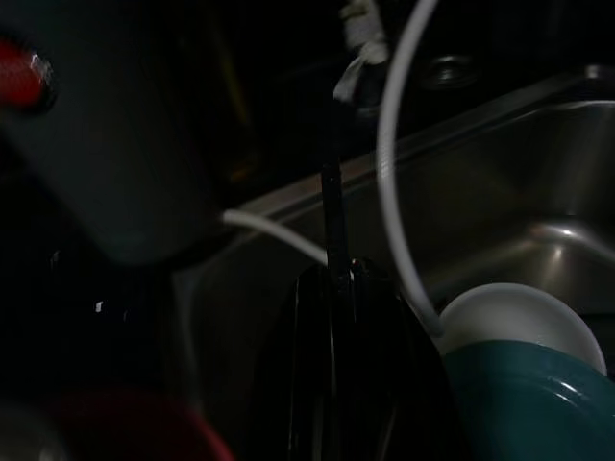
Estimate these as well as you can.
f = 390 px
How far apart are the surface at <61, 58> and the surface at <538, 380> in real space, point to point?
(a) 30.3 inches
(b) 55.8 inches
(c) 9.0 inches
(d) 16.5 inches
d
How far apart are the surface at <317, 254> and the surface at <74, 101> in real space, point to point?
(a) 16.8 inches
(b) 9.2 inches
b
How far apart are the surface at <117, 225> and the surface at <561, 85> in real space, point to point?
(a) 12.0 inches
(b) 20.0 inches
b
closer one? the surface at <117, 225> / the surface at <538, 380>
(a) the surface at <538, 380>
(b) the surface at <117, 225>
b
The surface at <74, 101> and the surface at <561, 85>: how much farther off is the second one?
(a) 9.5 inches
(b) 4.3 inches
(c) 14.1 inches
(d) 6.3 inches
a
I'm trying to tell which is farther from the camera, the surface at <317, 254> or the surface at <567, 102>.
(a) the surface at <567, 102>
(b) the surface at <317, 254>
a
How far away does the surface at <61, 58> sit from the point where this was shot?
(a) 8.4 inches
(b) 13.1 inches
a
